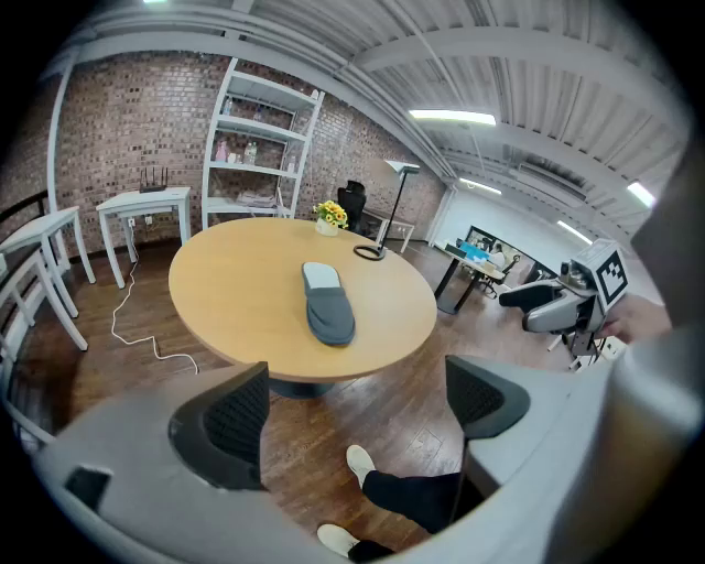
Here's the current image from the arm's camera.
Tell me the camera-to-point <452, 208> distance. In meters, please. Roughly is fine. I'd estimate 6.2 metres.
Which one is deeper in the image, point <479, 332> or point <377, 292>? That's point <479, 332>.
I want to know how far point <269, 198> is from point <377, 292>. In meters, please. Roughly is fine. The distance is about 1.9 metres.
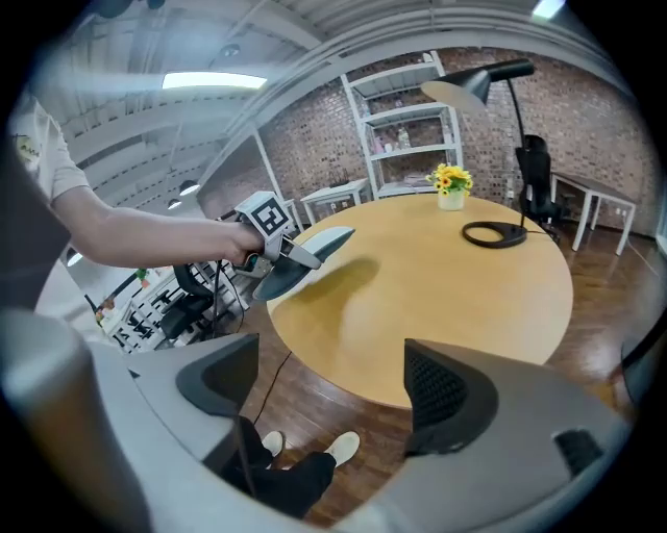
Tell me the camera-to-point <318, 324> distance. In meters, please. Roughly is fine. I'd estimate 0.3 metres.
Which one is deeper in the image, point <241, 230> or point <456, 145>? That's point <456, 145>.
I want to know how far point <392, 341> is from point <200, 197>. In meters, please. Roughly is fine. The distance is about 8.2 metres.
